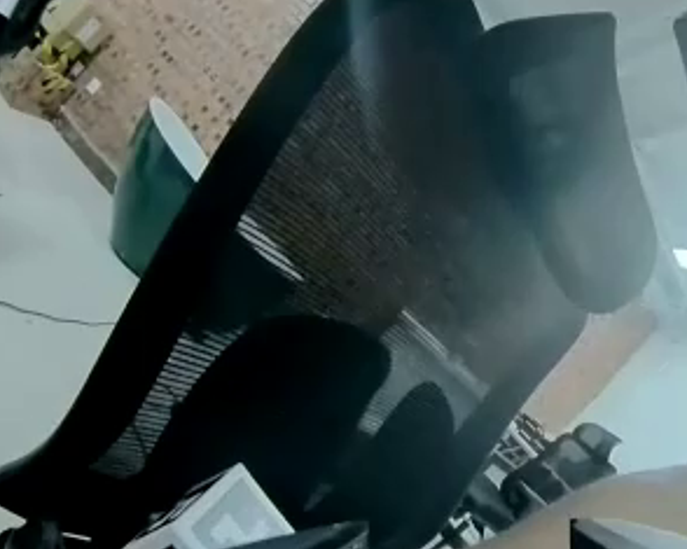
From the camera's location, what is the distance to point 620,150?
31.6 cm

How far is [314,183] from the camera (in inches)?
10.29

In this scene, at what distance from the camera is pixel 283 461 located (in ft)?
0.94

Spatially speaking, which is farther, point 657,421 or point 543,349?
point 657,421

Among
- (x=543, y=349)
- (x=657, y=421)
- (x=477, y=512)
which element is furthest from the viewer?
(x=657, y=421)

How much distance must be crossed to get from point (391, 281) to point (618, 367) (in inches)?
130.95

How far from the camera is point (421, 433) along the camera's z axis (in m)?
0.35

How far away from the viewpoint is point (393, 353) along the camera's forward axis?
0.31 metres

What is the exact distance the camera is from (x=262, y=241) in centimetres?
25.5

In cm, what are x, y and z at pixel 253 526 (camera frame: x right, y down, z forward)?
(-6.5, 14.5, 18.8)

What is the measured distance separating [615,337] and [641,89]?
2.06 m

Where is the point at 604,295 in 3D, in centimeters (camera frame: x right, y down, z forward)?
(31.1, 1.3, 35.4)

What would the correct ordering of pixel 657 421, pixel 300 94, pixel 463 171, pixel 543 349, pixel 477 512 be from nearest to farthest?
pixel 300 94 < pixel 463 171 < pixel 543 349 < pixel 477 512 < pixel 657 421

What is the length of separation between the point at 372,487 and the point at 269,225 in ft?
0.91

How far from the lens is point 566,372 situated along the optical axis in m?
2.49

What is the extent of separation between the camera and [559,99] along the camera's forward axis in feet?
0.92

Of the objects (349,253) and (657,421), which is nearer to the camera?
(349,253)

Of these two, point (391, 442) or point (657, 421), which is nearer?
point (391, 442)

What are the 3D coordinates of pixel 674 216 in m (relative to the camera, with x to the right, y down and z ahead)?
(2.369, -0.600, 1.925)

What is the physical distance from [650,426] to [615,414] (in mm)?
359

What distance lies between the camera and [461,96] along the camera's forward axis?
0.28 meters

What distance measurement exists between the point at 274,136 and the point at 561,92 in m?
0.25

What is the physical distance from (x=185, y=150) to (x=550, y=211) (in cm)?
203.0
